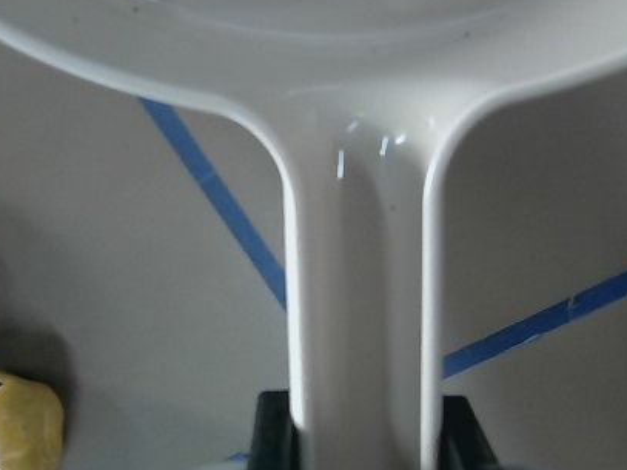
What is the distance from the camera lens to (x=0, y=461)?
29.2cm

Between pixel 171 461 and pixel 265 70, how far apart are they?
0.222 meters

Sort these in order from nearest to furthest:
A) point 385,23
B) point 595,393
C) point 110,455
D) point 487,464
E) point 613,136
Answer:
point 487,464
point 385,23
point 613,136
point 595,393
point 110,455

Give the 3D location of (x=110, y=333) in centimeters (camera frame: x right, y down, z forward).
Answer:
(-8.8, 4.2, 30.5)

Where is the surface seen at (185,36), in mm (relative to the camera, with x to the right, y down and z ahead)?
(-29, -45, 164)

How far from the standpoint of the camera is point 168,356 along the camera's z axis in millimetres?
305

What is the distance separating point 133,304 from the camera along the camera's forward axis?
300mm

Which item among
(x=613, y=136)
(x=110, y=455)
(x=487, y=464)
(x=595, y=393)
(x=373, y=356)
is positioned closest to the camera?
(x=487, y=464)

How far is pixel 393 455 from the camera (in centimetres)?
14.7

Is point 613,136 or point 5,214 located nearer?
point 613,136

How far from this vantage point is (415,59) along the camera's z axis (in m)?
0.155

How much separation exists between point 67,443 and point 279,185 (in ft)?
0.518

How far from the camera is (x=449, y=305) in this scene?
11.22 inches

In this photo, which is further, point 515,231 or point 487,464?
point 515,231

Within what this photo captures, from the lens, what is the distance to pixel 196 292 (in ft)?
0.969

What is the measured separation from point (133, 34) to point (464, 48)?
7.1 cm

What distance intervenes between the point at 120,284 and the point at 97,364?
0.040 meters

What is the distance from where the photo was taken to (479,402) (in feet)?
0.964

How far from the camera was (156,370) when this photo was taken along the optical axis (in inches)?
12.09

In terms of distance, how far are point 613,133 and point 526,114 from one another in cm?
3.2

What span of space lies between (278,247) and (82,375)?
0.108 m

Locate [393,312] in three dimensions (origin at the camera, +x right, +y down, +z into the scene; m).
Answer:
(0.017, 0.016, 0.147)
